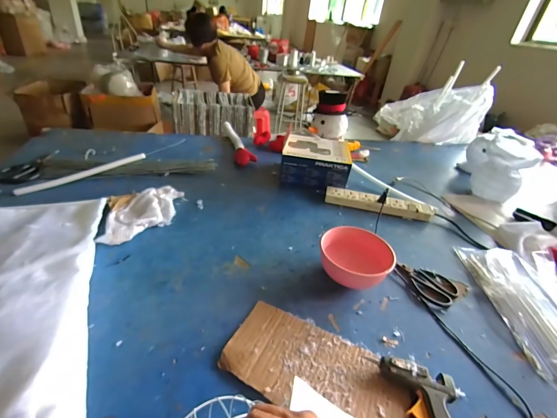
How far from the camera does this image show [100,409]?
1.237 feet

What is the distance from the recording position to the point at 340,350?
47.9 cm

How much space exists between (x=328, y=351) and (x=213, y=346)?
187 mm

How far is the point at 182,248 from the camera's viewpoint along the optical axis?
651mm

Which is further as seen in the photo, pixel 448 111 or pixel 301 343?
pixel 448 111

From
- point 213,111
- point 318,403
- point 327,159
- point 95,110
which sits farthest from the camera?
point 95,110

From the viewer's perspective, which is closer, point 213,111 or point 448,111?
point 448,111

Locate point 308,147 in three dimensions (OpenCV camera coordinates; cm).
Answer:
(9.9, -19.9, 94.5)

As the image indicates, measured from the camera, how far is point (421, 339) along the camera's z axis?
52.0 cm

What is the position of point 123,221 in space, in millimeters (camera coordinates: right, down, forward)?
(-353, 29, 661)

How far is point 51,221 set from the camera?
21.41 inches

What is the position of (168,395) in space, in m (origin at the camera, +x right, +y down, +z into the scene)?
(-0.154, 0.261, 0.407)

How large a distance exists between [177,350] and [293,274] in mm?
262

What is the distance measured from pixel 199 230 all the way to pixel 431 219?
649mm

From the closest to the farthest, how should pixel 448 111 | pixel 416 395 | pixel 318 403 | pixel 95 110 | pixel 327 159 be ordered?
pixel 318 403
pixel 416 395
pixel 327 159
pixel 448 111
pixel 95 110

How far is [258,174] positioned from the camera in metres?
0.988

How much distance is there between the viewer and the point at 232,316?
517 mm

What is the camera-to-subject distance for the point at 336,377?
1.446ft

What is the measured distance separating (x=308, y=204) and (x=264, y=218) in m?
0.155

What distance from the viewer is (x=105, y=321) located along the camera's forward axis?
0.481 m

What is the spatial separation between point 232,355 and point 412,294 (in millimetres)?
387

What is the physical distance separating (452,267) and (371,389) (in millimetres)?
394

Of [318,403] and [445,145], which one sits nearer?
[318,403]
